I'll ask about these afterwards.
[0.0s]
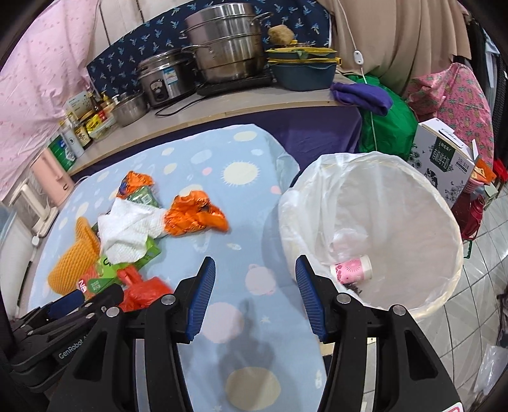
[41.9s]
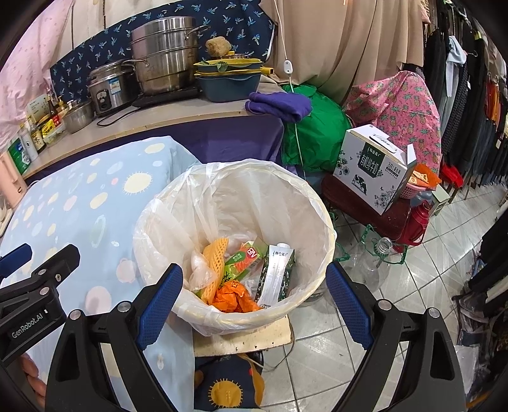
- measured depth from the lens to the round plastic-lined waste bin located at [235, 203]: 36.0cm
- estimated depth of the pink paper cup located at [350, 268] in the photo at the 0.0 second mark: 34.5cm
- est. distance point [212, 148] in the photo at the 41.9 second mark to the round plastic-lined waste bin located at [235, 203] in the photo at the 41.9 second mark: 39.4cm
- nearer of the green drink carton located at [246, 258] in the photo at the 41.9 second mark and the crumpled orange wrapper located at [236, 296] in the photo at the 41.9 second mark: the crumpled orange wrapper
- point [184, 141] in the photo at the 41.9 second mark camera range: 61.8cm
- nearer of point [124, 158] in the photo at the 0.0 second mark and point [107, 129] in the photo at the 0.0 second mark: point [124, 158] in the photo at the 0.0 second mark
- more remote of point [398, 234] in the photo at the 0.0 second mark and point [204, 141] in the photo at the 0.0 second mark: point [204, 141] in the photo at the 0.0 second mark
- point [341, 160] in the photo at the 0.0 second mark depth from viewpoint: 26.1cm
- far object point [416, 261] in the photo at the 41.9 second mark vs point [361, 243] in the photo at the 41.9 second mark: point [416, 261] in the photo at the 41.9 second mark
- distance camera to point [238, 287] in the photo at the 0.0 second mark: 20.7cm
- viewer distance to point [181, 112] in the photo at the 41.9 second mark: 52.5cm
